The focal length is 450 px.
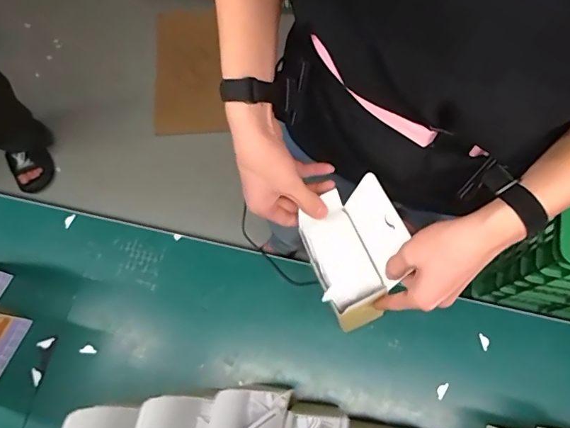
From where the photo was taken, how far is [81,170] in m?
1.65

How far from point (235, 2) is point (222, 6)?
0.042ft

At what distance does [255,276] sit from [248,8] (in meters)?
0.40

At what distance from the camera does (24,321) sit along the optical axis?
69.0 cm

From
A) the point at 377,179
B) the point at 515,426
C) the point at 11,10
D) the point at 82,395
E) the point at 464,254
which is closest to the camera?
the point at 464,254

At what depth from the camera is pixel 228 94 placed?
1.512 ft

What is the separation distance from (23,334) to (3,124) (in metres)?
1.01

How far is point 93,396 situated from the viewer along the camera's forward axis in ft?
2.19

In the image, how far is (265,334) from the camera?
67.9 cm

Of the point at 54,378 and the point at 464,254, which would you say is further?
the point at 54,378

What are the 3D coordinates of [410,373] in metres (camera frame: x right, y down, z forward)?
(0.182, 0.231, 0.631)

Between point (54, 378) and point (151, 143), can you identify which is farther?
point (151, 143)

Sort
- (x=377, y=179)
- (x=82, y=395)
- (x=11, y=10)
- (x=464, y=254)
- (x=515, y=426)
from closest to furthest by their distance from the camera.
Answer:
(x=464, y=254) < (x=377, y=179) < (x=515, y=426) < (x=82, y=395) < (x=11, y=10)

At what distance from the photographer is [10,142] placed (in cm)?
149.2

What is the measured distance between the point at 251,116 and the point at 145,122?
145.9 centimetres

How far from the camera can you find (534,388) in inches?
23.98

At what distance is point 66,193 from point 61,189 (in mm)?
22

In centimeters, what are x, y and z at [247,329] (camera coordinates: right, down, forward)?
(-5.5, 17.6, 68.5)

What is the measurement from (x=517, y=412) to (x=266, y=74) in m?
0.56

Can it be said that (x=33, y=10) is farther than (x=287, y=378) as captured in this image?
Yes

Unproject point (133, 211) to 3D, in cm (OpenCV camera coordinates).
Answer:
(-52.7, -0.6, 164.9)

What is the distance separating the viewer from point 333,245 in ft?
1.74

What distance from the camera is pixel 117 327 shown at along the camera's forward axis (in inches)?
27.36
